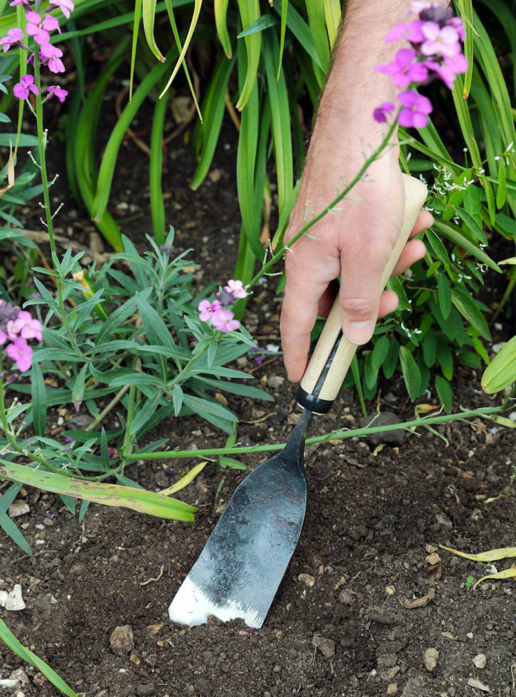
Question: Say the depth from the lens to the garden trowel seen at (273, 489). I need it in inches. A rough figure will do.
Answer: Around 26 inches

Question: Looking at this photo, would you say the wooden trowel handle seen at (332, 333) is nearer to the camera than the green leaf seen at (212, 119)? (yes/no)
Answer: Yes

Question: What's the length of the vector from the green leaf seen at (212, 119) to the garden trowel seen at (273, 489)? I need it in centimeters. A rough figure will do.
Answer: Around 31 centimeters

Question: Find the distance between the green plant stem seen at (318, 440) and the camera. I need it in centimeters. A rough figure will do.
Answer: Around 64 centimeters

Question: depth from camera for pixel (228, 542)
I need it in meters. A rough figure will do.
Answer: Around 0.66 meters

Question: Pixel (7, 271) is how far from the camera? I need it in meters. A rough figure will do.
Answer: Around 0.85 meters

